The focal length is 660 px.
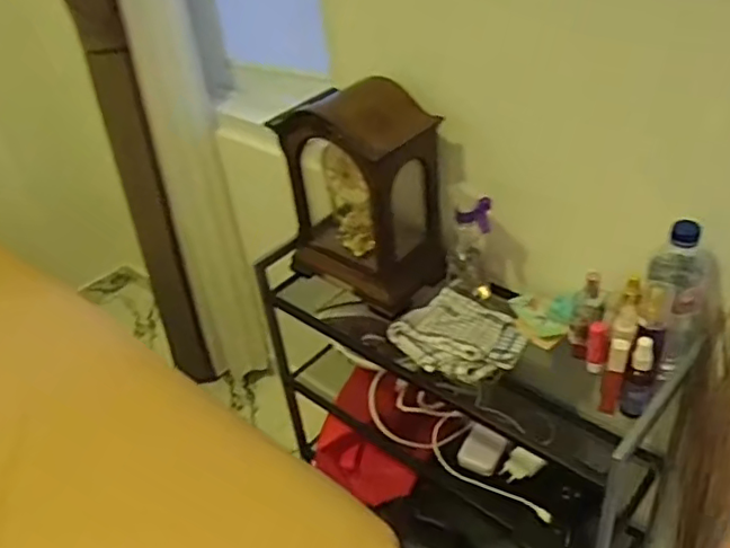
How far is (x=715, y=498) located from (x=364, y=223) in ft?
2.082

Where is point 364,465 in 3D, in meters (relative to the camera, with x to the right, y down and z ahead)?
(-0.001, 0.344, 1.197)

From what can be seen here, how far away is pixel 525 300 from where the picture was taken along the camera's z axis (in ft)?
3.197

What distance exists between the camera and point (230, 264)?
5.353 ft

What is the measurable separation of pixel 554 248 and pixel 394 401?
1.258 ft

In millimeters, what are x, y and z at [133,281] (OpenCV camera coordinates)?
(-779, 25, 2235)

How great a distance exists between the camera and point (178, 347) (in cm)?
178.0

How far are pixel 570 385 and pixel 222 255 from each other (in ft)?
2.955

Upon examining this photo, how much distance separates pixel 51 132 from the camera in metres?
1.922

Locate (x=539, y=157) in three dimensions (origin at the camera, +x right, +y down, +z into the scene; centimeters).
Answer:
(26.3, -17.6, 100.3)

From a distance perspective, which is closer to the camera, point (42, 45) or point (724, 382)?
point (724, 382)

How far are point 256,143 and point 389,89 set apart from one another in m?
0.512

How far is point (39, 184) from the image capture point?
203.2 cm

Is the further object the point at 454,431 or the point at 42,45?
the point at 42,45

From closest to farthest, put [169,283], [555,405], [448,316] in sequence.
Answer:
[448,316] < [555,405] < [169,283]

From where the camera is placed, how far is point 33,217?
2.097 m

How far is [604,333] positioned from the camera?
833mm

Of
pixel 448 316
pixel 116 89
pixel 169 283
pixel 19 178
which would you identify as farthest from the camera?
pixel 19 178

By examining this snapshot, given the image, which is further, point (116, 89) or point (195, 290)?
point (195, 290)

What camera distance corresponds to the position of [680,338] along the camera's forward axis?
0.816 metres

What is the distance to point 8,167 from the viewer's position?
6.550 feet

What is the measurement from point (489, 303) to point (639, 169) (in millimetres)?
286

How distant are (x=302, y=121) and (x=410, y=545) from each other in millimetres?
898
